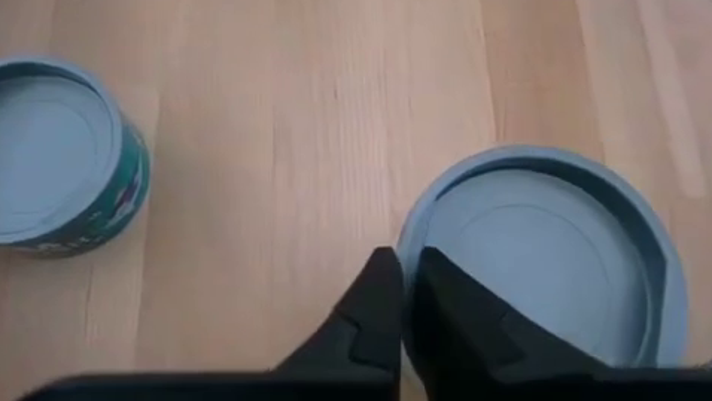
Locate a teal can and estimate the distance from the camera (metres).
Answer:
(23, 151), 0.161 metres

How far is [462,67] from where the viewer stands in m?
0.214

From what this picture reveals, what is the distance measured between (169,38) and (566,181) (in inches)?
6.72

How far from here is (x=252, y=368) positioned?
17.3cm

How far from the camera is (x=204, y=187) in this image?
0.621ft

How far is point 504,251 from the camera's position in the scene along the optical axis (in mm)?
114

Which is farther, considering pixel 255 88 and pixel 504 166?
pixel 255 88

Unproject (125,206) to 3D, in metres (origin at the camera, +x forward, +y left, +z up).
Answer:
(0.175, 0.083, -0.002)

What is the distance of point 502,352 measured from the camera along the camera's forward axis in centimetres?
6.1

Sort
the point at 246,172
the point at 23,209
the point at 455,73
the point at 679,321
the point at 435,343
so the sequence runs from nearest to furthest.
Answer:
the point at 435,343
the point at 679,321
the point at 23,209
the point at 246,172
the point at 455,73

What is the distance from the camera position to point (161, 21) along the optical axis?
20.7cm

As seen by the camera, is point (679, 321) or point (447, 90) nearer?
point (679, 321)

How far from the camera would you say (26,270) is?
0.175m

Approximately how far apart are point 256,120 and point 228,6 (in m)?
0.056

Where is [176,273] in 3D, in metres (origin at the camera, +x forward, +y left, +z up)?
(0.180, 0.066, -0.027)

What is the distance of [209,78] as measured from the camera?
0.663ft

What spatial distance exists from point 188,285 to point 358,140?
0.087 metres

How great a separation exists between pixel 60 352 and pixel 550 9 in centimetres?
25.0

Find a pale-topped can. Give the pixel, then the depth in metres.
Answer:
[542, 249], 0.114 metres
